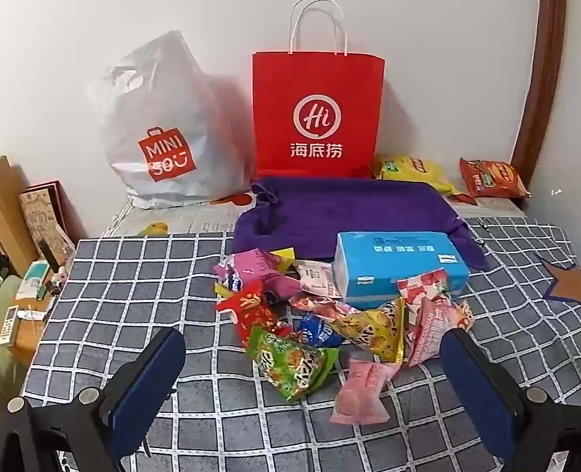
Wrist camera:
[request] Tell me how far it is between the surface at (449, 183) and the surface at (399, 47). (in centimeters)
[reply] about 31 cm
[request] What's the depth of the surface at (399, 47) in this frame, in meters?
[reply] about 0.52 m
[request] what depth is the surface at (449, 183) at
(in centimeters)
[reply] about 60 cm
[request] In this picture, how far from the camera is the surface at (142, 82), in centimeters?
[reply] about 39 cm
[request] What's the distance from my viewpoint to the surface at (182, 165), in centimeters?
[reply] about 51 cm
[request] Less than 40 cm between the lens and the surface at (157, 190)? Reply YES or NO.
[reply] NO
